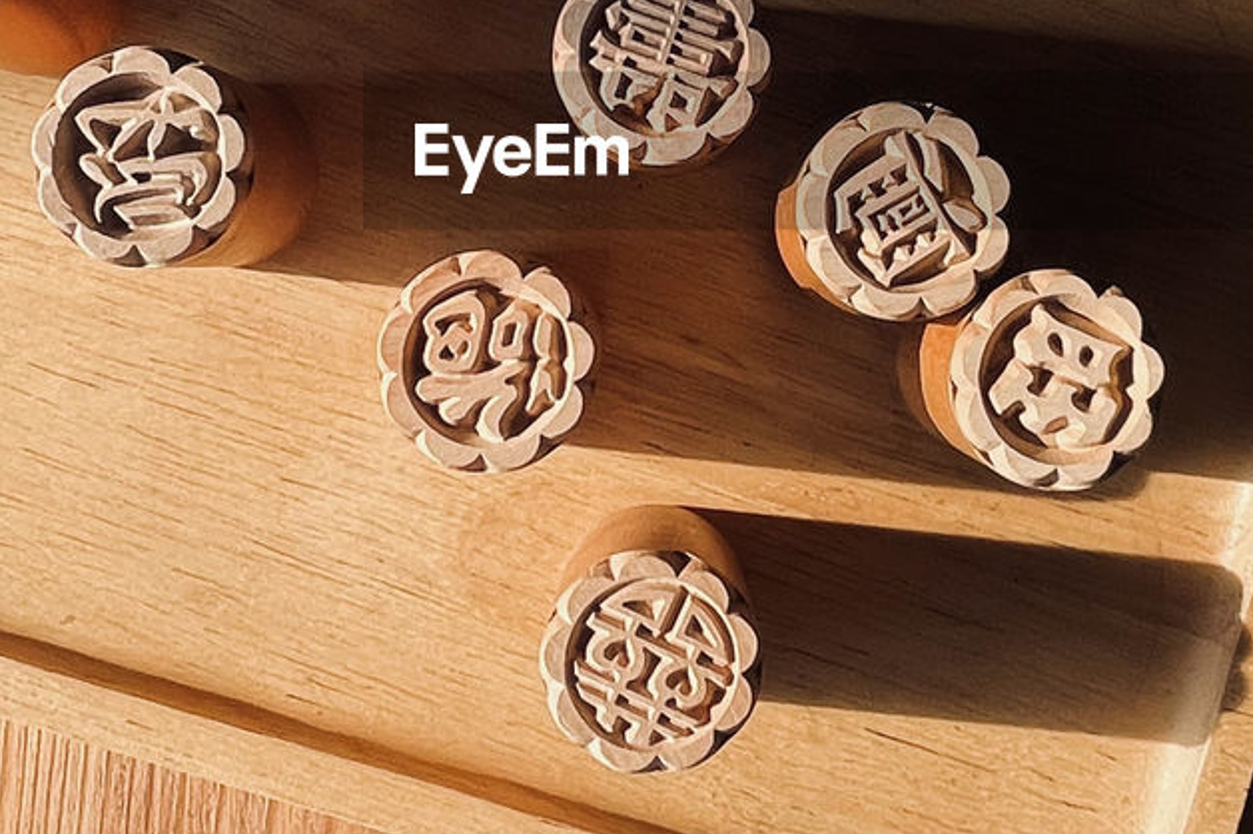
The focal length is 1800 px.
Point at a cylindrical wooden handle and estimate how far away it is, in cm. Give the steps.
Pixel: (655, 541)
Edges: (579, 541), (735, 549)
Size in pixels = √((735 − 579)² + (549 − 541)²) = 156 px
Physical size ≈ 2.5 cm
Depth = focal length × physical size ÷ size in pixels = 1800 × 2.5 ÷ 156 = 28.8 cm
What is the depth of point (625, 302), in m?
0.30
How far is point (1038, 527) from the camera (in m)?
0.30
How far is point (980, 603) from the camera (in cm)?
30.0
